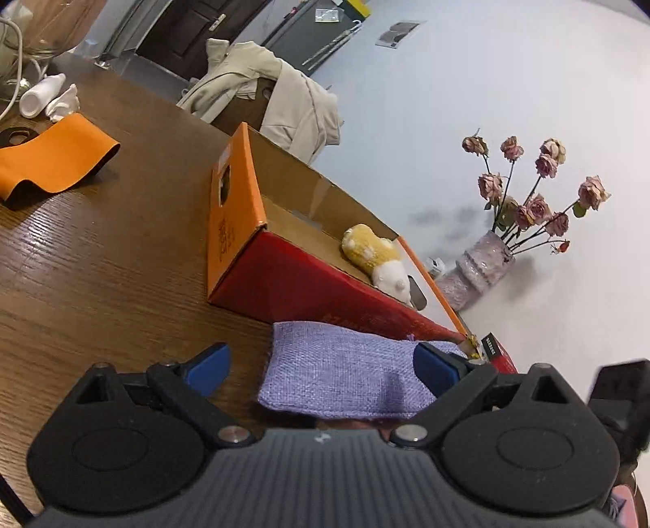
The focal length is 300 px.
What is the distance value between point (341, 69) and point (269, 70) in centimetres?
163.9

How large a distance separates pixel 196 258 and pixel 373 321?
0.521ft

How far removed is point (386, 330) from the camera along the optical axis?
28.3 cm

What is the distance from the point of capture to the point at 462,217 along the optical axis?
3.232ft

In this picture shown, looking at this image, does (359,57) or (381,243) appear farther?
(359,57)

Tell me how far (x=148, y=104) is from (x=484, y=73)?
4.709 ft

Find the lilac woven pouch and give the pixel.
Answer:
(345, 378)

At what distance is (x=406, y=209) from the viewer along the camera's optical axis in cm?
118.6

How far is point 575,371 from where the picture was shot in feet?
1.835

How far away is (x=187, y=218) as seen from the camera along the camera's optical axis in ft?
0.800

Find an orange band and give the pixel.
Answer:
(53, 163)

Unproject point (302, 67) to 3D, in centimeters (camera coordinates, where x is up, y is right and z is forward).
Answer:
(194.6, -20.2, 242.2)

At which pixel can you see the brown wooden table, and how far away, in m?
[102, 264], 0.148 m

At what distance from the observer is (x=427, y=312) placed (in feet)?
1.410

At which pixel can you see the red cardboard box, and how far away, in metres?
(309, 284), 0.207 metres

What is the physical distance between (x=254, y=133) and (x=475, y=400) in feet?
1.168

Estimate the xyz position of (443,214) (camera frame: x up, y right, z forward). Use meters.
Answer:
(0.211, 0.442, 1.052)

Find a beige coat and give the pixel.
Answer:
(276, 98)

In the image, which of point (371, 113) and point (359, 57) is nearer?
point (371, 113)

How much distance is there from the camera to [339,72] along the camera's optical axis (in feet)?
6.914

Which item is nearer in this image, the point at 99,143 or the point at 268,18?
the point at 99,143

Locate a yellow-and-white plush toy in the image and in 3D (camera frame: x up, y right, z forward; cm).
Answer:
(378, 256), at (2.2, 8.1, 44.7)

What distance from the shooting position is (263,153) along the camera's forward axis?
356mm
